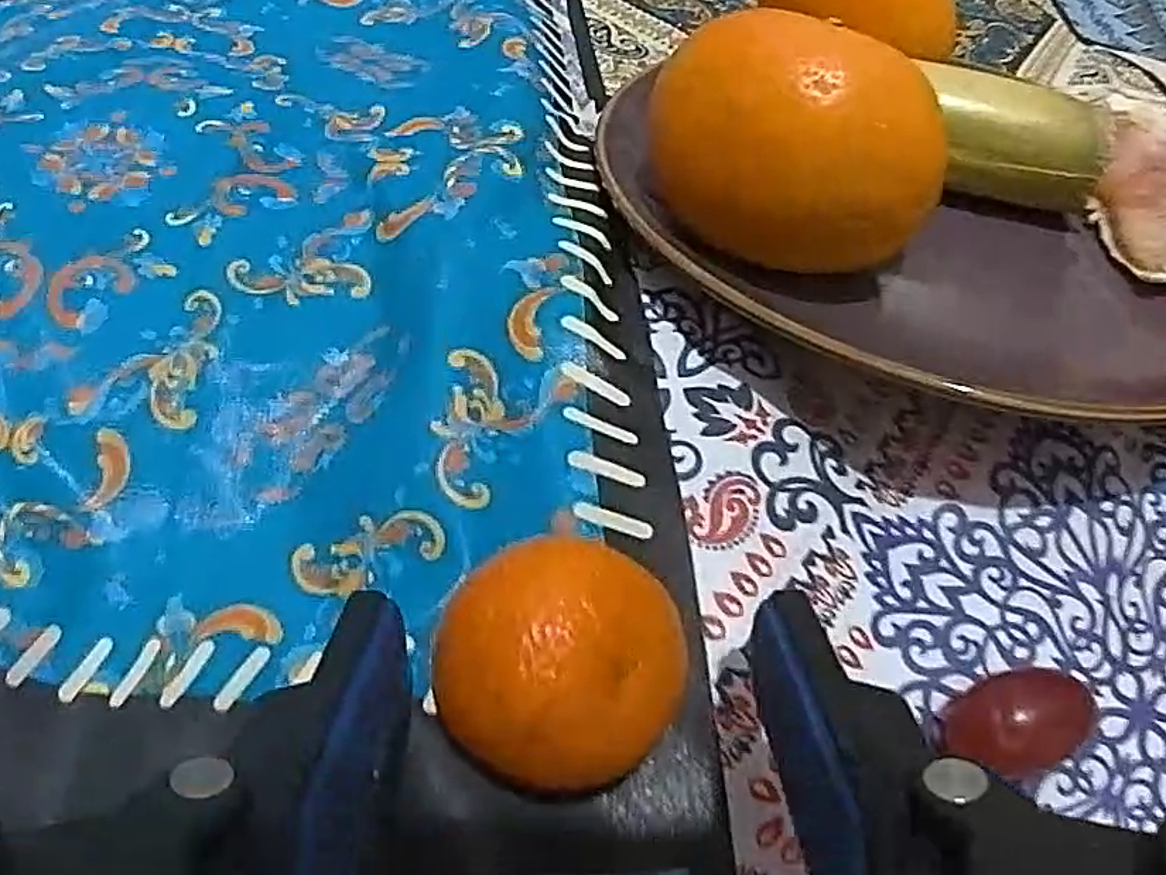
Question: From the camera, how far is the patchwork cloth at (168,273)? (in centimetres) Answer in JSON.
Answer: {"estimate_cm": 17.1}

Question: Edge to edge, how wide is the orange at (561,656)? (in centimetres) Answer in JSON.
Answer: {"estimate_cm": 3.5}

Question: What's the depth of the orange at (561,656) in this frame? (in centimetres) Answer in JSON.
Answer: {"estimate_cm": 11.1}

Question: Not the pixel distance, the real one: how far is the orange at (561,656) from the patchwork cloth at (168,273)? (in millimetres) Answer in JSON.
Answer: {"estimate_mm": 121}

